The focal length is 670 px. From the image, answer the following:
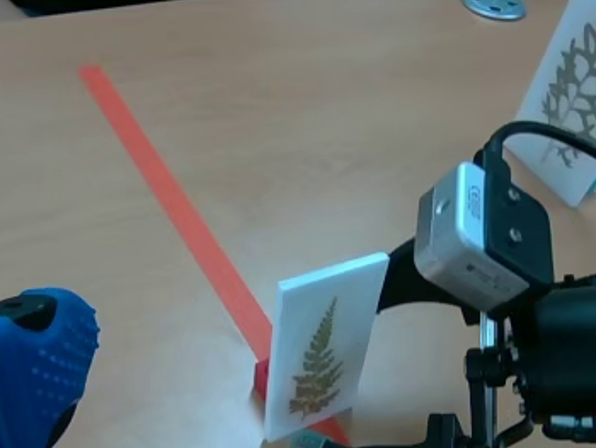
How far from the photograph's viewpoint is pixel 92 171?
0.480 meters

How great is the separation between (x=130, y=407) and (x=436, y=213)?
0.660 feet

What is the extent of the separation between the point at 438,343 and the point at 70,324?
32.9 cm

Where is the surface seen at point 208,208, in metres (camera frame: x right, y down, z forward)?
(-0.061, -0.010, 0.467)

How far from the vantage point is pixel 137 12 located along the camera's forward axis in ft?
2.122

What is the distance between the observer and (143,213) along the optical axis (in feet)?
1.492

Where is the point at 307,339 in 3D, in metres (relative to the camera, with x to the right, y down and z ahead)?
(0.004, 0.052, 0.299)

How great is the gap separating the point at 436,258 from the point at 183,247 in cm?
23.7

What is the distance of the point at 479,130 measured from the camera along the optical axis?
577 mm

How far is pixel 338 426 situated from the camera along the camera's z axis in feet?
1.160

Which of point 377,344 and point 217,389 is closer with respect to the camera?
point 217,389

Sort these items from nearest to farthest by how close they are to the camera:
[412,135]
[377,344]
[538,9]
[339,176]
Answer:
1. [377,344]
2. [339,176]
3. [412,135]
4. [538,9]

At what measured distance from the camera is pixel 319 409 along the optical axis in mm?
343

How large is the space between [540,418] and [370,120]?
35.1cm

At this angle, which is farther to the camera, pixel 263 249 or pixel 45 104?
pixel 45 104

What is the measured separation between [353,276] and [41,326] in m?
0.197

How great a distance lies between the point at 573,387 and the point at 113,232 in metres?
0.301

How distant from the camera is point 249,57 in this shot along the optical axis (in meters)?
0.614

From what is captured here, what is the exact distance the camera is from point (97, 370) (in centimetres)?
36.2

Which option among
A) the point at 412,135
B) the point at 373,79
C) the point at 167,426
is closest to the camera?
the point at 167,426

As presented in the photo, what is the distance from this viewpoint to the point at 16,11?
2.723 feet

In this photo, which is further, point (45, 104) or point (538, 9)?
point (538, 9)

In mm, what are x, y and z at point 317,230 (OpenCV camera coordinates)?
(14, 5, 463)
